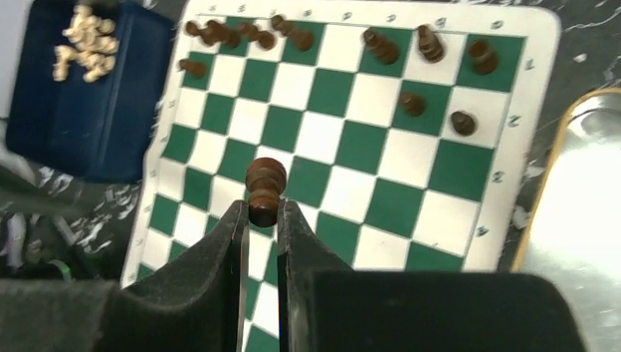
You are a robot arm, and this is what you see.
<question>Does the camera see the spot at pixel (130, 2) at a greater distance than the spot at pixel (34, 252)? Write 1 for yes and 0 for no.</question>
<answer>0</answer>
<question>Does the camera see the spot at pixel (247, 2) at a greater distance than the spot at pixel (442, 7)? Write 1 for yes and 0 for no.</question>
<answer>1</answer>
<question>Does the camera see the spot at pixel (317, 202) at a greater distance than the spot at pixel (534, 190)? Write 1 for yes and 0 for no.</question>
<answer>1</answer>
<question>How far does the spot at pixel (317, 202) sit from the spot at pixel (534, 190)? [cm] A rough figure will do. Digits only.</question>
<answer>15</answer>
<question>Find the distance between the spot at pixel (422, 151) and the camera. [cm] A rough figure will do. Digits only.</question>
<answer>31</answer>
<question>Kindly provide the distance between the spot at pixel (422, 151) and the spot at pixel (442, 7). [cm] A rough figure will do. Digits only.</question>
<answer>10</answer>
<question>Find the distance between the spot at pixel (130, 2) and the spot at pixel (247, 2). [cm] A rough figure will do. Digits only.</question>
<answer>11</answer>
